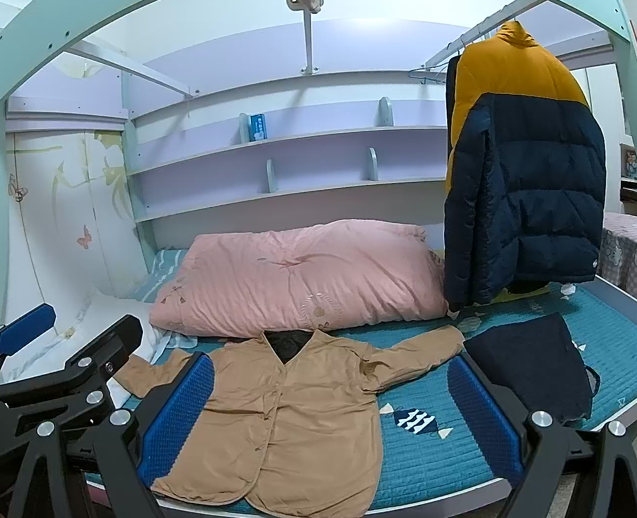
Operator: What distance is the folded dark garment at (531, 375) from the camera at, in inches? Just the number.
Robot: 17.6
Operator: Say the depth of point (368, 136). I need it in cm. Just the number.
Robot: 127.4
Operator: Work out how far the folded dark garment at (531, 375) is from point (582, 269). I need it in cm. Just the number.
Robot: 45.8
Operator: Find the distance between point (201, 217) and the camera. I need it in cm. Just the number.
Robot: 139.7
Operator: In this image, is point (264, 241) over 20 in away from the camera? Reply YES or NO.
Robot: YES
